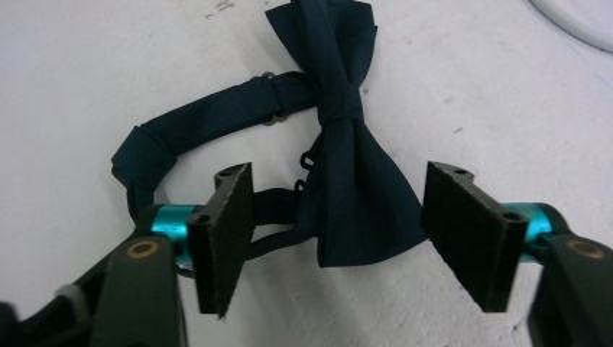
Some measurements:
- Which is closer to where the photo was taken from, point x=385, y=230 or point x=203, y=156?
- Point x=385, y=230.
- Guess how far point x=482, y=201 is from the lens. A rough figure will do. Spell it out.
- Sixty-nine millimetres.
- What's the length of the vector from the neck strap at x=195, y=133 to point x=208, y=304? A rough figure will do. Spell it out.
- Eighty-five millimetres.
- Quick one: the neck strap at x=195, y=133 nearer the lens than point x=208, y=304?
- Nope.
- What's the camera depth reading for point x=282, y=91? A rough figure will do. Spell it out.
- One hundred thirty-nine millimetres.
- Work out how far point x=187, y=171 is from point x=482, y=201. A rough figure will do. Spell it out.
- One hundred ten millimetres.
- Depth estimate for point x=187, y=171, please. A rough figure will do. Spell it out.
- One hundred thirty-three millimetres.
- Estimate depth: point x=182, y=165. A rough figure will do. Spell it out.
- One hundred thirty-four millimetres.
